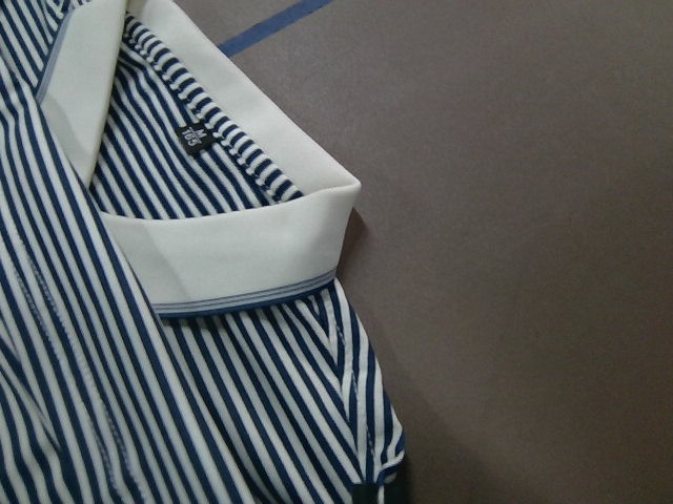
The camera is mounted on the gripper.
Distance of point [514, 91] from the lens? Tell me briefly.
Around 22.1 cm.
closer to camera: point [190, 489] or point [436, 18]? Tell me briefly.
Point [190, 489].
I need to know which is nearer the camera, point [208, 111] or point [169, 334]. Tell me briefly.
Going with point [169, 334].
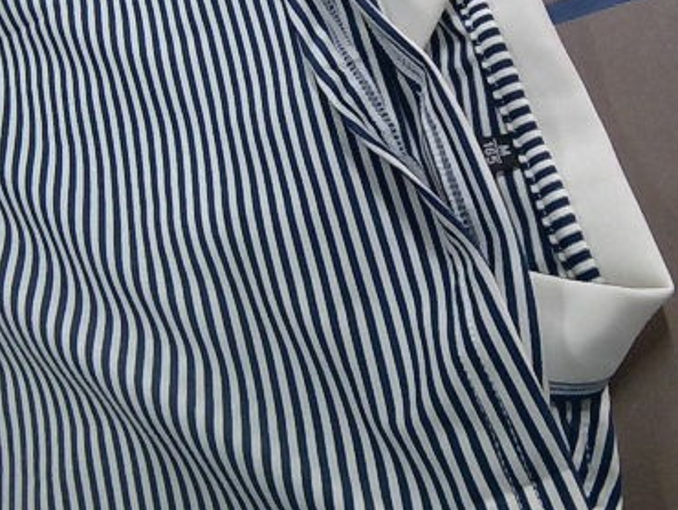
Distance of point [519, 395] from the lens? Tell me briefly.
Around 26.2 cm.
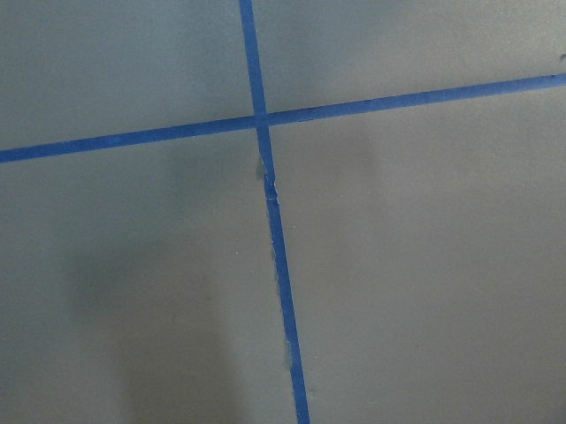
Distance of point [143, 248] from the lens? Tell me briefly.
Around 33.5 cm.
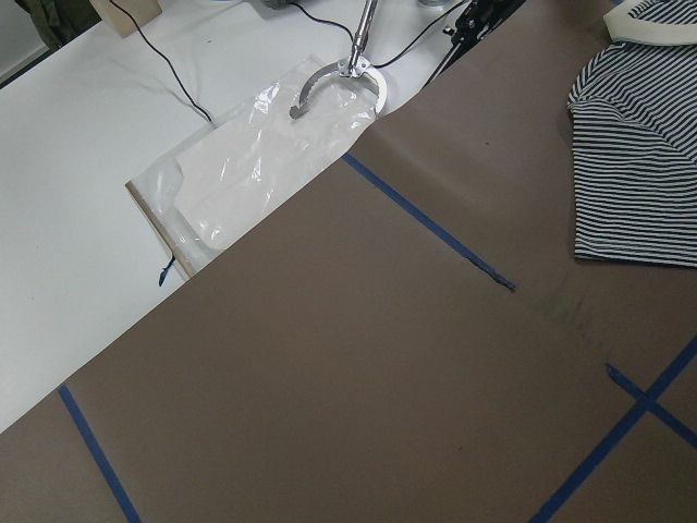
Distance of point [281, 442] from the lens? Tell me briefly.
Around 47.1 cm.
